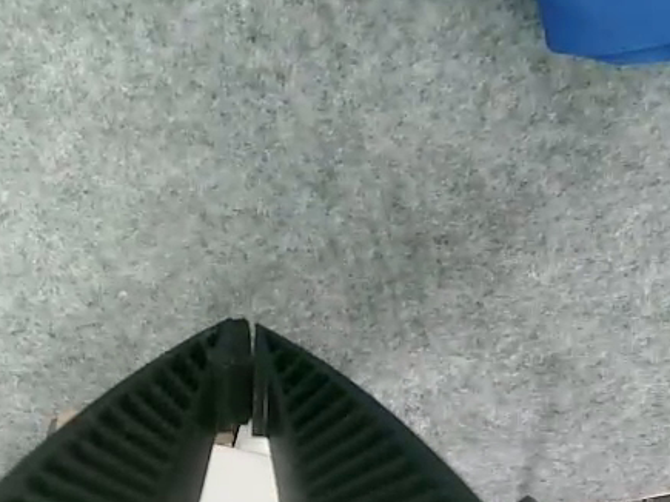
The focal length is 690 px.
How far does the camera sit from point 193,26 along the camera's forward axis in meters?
0.181

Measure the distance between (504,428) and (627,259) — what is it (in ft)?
0.245

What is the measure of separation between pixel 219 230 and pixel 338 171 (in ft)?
0.132

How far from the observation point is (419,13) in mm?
180

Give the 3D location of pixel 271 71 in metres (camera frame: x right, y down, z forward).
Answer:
(-0.017, -0.049, 0.187)

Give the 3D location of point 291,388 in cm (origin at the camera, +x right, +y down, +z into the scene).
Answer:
(-0.7, 2.3, 11.5)

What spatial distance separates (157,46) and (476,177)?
9.7 cm

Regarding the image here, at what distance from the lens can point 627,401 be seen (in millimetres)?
246

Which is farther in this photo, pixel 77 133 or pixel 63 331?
pixel 63 331

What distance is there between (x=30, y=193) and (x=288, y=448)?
14.0 centimetres

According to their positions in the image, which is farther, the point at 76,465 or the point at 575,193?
the point at 575,193

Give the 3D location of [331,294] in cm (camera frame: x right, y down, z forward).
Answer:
(-0.1, 1.4, 22.3)

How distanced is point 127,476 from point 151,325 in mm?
138

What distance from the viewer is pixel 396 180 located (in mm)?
204

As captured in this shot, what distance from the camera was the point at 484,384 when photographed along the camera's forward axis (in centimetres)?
24.1

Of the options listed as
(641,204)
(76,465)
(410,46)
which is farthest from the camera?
(641,204)

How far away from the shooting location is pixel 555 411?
24.8cm

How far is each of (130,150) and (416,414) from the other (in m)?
0.134

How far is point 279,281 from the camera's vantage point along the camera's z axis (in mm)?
218

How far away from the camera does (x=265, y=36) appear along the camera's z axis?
183mm

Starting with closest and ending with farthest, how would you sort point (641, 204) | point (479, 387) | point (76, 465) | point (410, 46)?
point (76, 465)
point (410, 46)
point (641, 204)
point (479, 387)

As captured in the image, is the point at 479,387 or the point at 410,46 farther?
the point at 479,387

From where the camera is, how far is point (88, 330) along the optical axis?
0.227m
